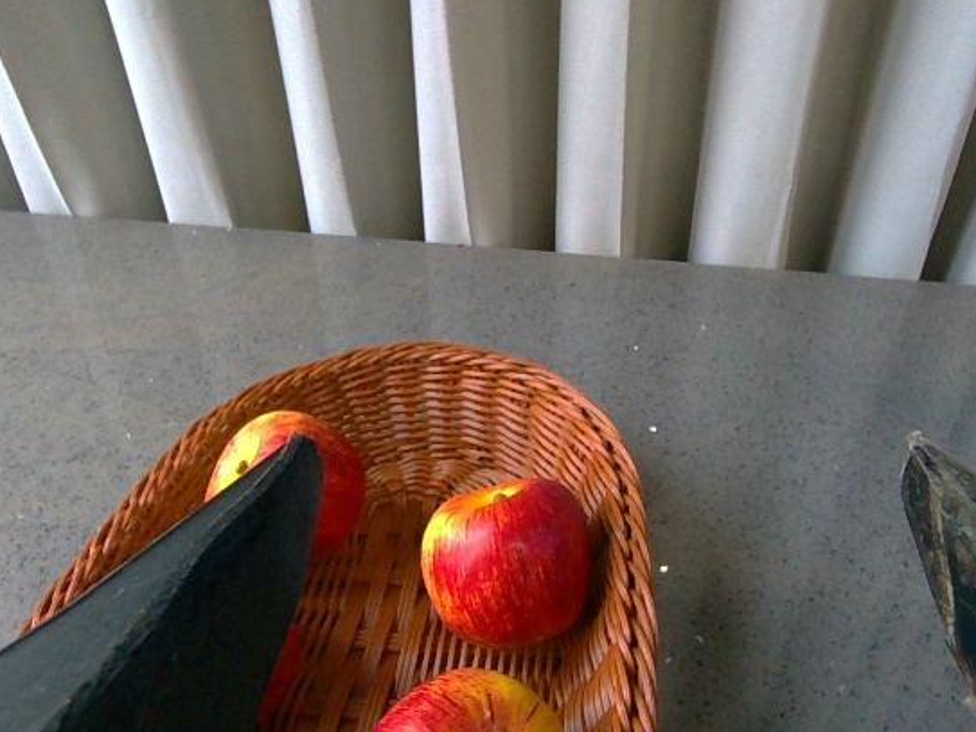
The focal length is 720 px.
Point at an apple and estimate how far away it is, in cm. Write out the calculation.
Location: (507, 551)
Edge pixels: (427, 586), (589, 545)
Span in pixels = √((589 − 427)² + (586 − 545)²) = 167 px
Actual span ≈ 7.0 cm
Depth = focal length × actual span ÷ span in pixels = 720 × 7.0 ÷ 167 = 30.2 cm
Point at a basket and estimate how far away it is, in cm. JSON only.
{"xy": [443, 418], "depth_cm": 43.3}
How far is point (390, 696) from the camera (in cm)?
30.4
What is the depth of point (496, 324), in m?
0.587
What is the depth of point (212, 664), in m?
0.074
